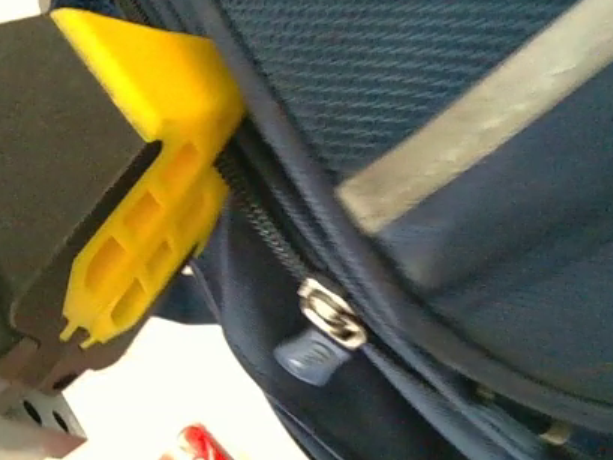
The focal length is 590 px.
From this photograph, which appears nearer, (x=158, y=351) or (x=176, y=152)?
(x=176, y=152)

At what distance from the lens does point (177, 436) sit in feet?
0.772

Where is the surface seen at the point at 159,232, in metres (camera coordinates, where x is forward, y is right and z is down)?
(0.117, -0.029, 0.001)

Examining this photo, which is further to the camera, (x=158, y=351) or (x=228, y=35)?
(x=158, y=351)

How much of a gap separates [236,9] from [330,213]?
0.139 feet

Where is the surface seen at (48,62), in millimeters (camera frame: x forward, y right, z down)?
(102, -45, -29)

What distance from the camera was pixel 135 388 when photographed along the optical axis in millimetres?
250

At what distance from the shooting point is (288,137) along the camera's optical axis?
11.0 cm

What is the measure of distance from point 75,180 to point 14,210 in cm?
1.1

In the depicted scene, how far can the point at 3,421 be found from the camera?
10.0 centimetres

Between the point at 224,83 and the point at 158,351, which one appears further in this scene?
the point at 158,351

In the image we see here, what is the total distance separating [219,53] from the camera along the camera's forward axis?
118mm

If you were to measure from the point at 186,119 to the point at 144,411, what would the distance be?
0.588 feet

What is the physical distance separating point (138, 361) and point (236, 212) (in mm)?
132

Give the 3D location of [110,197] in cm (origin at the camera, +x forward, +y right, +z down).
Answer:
(9.4, -3.2, -0.5)

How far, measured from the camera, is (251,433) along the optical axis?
0.220 meters

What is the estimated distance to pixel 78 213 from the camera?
0.298 feet

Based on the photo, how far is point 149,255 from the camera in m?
0.117

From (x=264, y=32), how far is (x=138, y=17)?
0.160ft

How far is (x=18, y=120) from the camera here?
3.84 inches

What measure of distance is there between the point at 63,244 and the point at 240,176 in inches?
1.96
